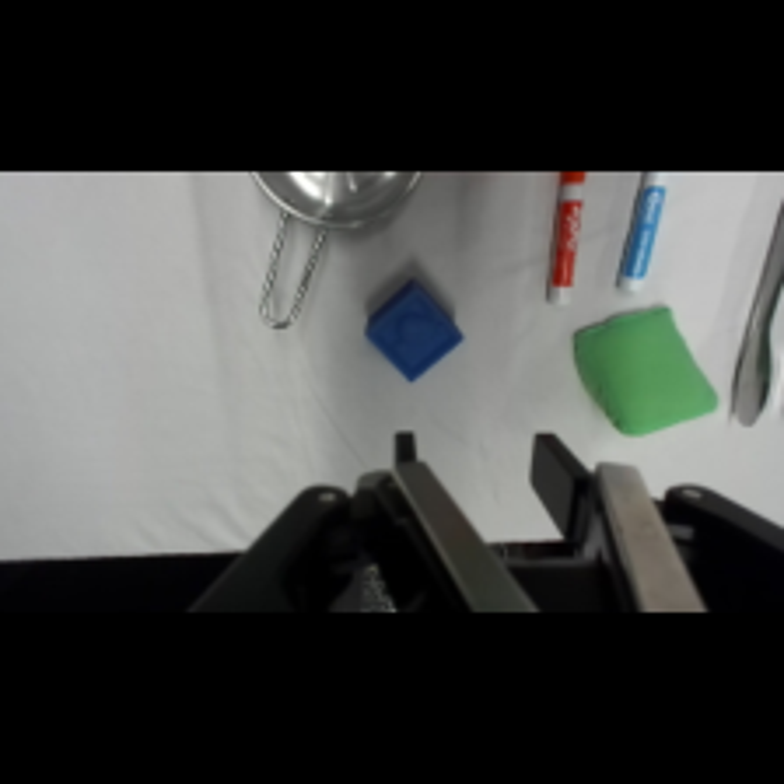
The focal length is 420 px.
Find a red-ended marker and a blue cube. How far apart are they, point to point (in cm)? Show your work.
Red-ended marker: pixel (565, 236), depth ~ 34.5 cm
Blue cube: pixel (414, 330), depth ~ 33.3 cm
Offset in the image plane ~ 14.7 cm
Depth offset = 34.5 - 33.3 = 1.2 cm
Distance = sqrt(offset in the image plane**2 + depth offset**2) = sqrt(14.7**2 + 1.2**2) = 14.7 cm
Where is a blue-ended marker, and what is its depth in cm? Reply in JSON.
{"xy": [642, 232], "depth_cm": 34.5}
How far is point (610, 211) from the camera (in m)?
0.35
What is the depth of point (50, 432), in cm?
41.0
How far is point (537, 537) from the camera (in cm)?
46.7
